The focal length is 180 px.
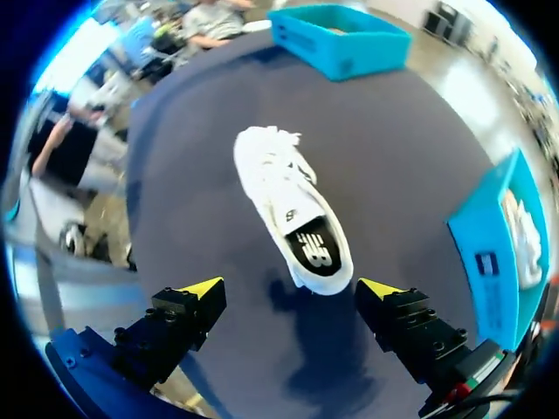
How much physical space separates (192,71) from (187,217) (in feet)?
1.984

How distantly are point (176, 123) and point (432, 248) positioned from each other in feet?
2.204

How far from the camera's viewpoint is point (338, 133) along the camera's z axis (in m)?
0.328

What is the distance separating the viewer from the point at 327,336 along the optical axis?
24.9cm

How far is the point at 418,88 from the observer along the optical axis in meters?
0.346

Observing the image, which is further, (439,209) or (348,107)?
(348,107)

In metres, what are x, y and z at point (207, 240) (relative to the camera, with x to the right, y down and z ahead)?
(-0.153, 0.047, 0.307)

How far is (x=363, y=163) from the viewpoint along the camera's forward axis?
309mm

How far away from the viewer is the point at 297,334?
0.255 meters

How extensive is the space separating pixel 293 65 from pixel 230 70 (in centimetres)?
20.7

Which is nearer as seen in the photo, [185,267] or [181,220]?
[185,267]

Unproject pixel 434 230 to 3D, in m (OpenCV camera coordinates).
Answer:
(0.266, 0.030, 0.267)

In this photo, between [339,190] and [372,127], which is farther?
[372,127]

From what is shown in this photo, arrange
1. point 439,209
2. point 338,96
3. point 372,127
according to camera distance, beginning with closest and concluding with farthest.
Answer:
point 439,209
point 372,127
point 338,96

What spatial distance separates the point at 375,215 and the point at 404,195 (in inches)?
2.90

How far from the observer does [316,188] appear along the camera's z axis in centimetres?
30.8

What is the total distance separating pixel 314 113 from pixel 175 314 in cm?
39.9

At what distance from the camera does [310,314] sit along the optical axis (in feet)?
0.858

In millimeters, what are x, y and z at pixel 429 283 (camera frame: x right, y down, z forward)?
(248, 124, 246)

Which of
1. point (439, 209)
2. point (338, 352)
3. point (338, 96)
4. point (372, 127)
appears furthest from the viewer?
point (338, 96)

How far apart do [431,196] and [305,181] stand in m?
0.264

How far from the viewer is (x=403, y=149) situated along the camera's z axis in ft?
1.010

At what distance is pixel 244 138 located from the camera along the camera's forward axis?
0.896 ft
